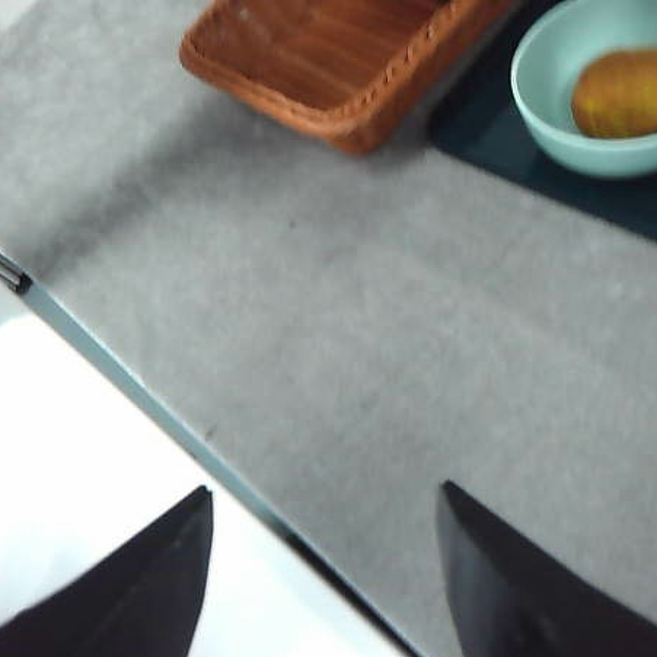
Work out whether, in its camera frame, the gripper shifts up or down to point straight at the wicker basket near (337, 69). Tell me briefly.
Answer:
That's a move up.
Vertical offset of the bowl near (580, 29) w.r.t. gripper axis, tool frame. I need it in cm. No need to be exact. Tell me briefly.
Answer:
Move 11 cm up.
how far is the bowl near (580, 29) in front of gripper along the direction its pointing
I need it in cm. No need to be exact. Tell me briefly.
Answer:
33 cm.
